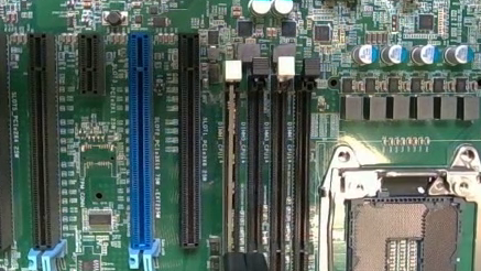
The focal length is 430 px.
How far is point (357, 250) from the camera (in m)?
0.19
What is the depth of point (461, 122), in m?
0.19
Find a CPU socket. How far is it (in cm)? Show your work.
Pixel: (406, 247)
Endpoints: (349, 257), (455, 260)
Size in the image = sqrt((455 - 349)^2 + (260 - 257)^2) = 106 px
Real size: about 4.9 cm
Depth = focal length * real size / size in the image = 430 * 4.9 / 106 = 19.9 cm
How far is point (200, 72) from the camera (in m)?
0.19
